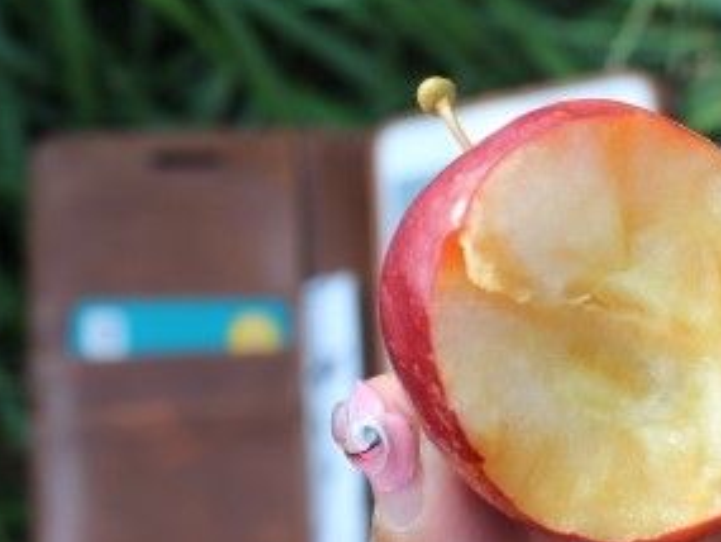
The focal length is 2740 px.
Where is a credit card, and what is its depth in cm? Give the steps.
Pixel: (178, 327)
Edge pixels: (69, 330), (289, 325)
Span in the image = √((289 - 69)² + (330 - 325)²) = 220 px
True span ≈ 5.4 cm
Depth = focal length × true span / span in the image = 2740 × 5.4 / 220 = 67.3 cm
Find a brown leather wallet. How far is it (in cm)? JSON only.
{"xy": [180, 431], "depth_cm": 66.4}
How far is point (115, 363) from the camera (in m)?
0.667
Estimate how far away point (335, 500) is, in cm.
65.7
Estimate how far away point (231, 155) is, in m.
0.673
